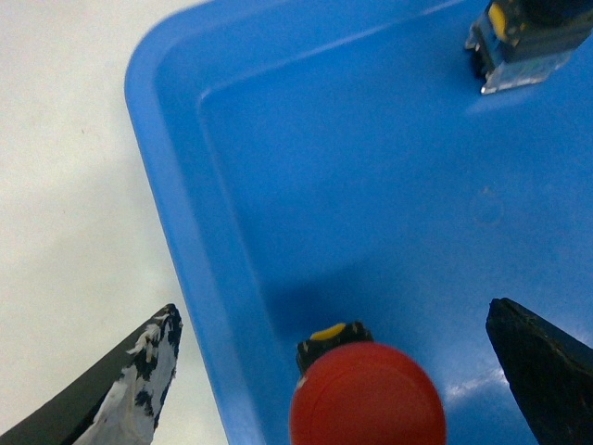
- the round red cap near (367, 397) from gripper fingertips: 2.3 centimetres
